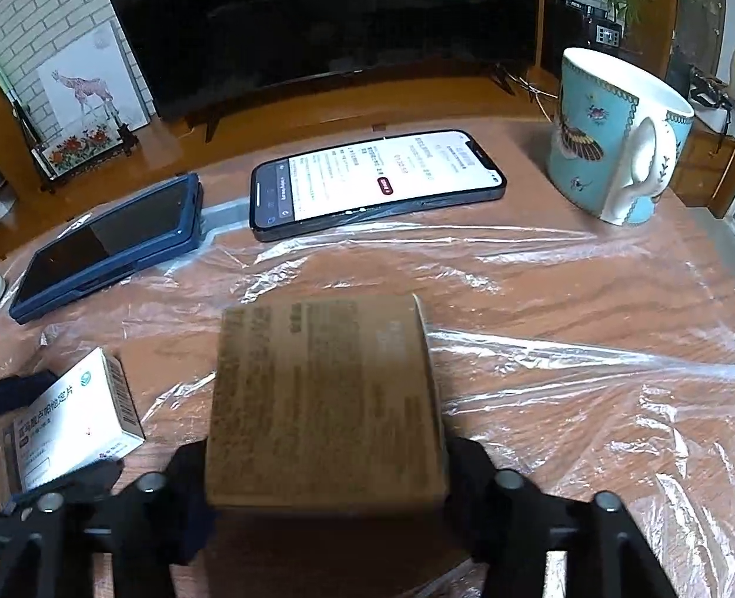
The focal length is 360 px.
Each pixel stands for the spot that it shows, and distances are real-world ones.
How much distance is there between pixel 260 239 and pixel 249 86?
986mm

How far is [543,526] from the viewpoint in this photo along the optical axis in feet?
0.19

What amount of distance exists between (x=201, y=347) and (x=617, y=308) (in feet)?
0.64

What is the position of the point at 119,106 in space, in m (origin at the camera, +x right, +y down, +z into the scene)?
(-0.957, -0.802, 1.046)

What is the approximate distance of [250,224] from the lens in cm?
18.3

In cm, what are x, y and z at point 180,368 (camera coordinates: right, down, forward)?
(-8.3, 3.0, 14.4)

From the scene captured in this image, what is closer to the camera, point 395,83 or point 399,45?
point 399,45

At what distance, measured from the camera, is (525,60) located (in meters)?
0.95

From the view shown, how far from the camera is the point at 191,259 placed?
0.18m

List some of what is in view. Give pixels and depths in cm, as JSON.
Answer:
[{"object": "brown carton", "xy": [325, 399], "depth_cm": 8.4}, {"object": "tabletop", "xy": [554, 305], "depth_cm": 14.8}]

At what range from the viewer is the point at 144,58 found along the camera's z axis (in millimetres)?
720

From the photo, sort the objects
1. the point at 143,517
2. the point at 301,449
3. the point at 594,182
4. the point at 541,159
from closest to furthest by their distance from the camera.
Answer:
1. the point at 143,517
2. the point at 301,449
3. the point at 594,182
4. the point at 541,159

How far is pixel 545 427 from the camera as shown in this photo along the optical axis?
0.12 metres

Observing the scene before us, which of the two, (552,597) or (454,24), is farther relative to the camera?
(454,24)

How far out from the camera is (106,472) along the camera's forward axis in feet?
0.35

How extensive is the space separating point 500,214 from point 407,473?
151mm

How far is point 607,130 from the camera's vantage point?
0.457ft

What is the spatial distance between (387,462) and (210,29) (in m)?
1.10
